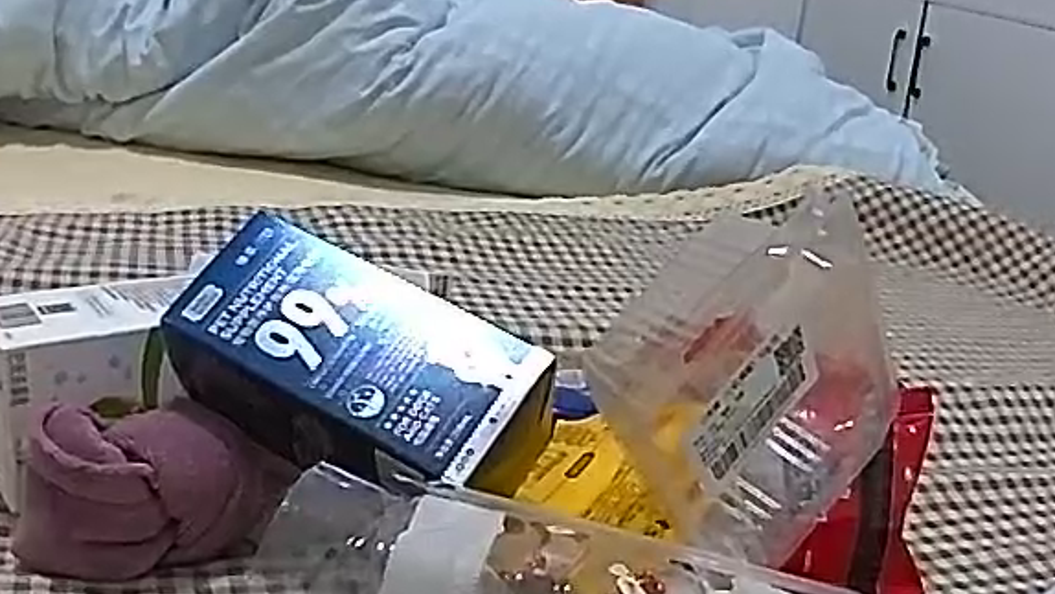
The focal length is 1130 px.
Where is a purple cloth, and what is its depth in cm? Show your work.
Position in the image: (164, 486)
Edges: (150, 411), (150, 572)
Size in the image = 572 - 411 = 161 px
Physical size ≈ 5.5 cm
Depth = focal length × physical size / size in the image = 1130 × 5.5 / 161 = 38.6 cm
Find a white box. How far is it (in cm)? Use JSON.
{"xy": [83, 346], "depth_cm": 40.1}
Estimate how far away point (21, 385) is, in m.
0.389
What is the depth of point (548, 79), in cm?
100.1
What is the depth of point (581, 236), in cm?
91.2
